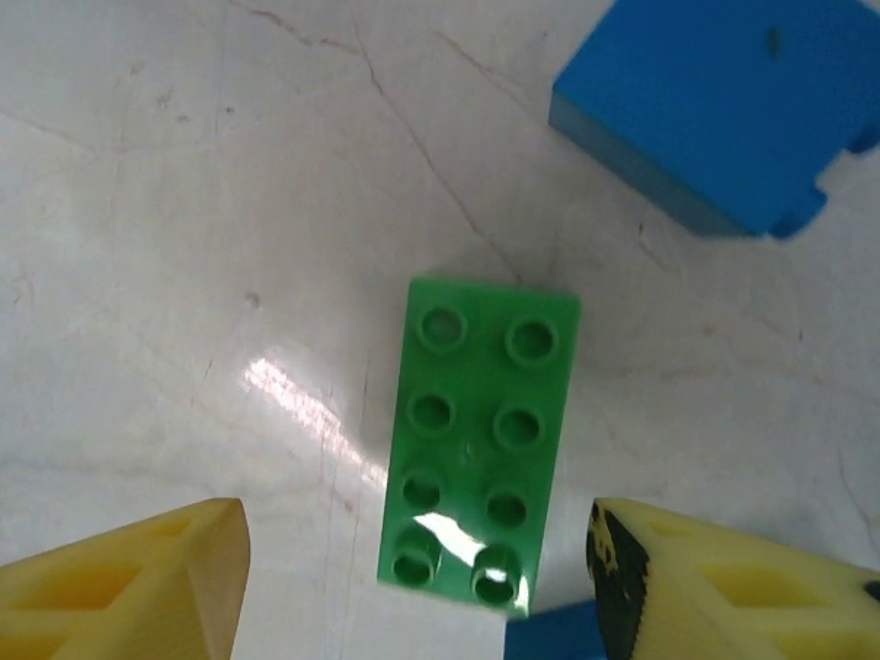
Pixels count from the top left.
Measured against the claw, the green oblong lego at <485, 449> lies right.
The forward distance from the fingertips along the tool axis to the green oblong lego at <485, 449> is 0.017 m.
